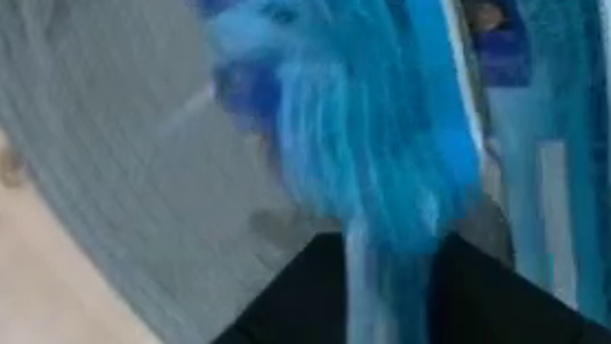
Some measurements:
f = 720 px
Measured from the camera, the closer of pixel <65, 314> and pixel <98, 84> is pixel <98, 84>.
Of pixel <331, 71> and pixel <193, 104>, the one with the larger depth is pixel <193, 104>.
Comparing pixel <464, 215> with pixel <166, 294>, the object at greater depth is pixel <166, 294>.
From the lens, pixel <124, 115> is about 16.2 cm away.
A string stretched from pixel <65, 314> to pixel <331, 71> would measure 12.0 cm.
